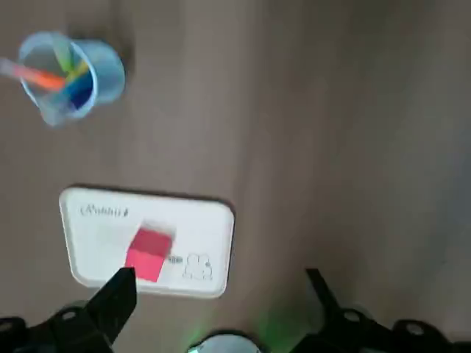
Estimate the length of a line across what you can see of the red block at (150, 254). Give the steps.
Physical size ≈ 6.1 cm
Edges: (130, 245), (164, 260)
Apparent size = √((164 - 130)² + (260 - 245)²) = 37 px
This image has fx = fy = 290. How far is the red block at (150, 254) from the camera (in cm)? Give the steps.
Depth = focal length · physical size / apparent size = 290 · 6.1 / 37 = 47.8 cm
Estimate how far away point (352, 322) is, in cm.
9.2
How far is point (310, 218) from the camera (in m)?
0.511
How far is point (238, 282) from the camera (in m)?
0.574
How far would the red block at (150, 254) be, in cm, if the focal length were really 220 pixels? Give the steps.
Depth = focal length · physical size / apparent size = 220 · 6.1 / 37 = 36.3 cm
